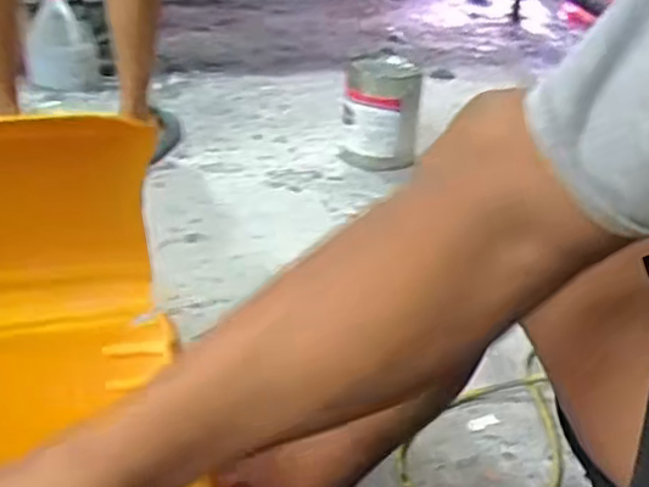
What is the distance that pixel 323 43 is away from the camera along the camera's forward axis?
2.339 metres

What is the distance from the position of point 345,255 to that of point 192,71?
73.07 inches

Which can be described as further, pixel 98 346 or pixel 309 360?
pixel 98 346

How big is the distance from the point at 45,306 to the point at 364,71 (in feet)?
3.279

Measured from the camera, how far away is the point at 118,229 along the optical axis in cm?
60.9

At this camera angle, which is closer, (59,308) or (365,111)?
(59,308)

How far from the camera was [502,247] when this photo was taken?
31.3cm

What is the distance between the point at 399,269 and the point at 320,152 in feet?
4.284

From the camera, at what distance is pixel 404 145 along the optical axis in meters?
1.596

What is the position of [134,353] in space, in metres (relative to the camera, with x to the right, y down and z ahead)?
(-0.171, 0.100, 0.678)

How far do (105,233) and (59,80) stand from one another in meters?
1.402

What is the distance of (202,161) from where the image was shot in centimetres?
154.8

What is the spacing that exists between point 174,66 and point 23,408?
1.529 m

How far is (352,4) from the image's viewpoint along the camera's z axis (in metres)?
2.725

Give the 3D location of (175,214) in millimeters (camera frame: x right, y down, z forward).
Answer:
(-258, -49, 1322)

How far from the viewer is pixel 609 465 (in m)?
0.443

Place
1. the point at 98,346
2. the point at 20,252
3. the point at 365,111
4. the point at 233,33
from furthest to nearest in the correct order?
the point at 233,33, the point at 365,111, the point at 98,346, the point at 20,252

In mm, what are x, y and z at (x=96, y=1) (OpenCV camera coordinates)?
(-660, -702, 2243)

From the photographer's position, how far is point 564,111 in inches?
11.10

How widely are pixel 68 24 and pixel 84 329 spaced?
4.538 feet

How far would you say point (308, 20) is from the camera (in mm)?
2619

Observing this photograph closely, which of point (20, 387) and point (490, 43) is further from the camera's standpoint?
point (490, 43)

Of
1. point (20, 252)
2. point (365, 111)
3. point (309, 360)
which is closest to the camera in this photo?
point (309, 360)
